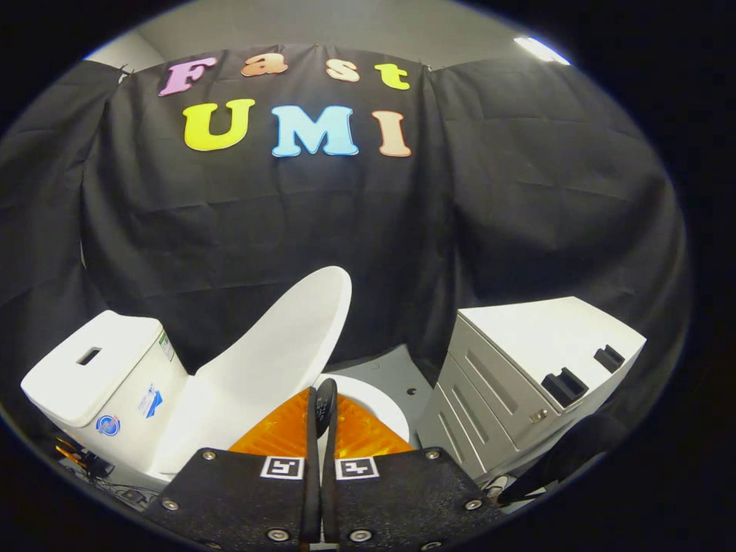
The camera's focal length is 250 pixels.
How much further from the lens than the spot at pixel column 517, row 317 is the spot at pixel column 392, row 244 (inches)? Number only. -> 27.8
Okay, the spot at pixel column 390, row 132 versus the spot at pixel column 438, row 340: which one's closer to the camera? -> spot at pixel column 390, row 132
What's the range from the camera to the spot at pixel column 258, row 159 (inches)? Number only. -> 33.7
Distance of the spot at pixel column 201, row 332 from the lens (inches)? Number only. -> 35.0
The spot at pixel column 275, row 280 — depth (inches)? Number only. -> 38.3
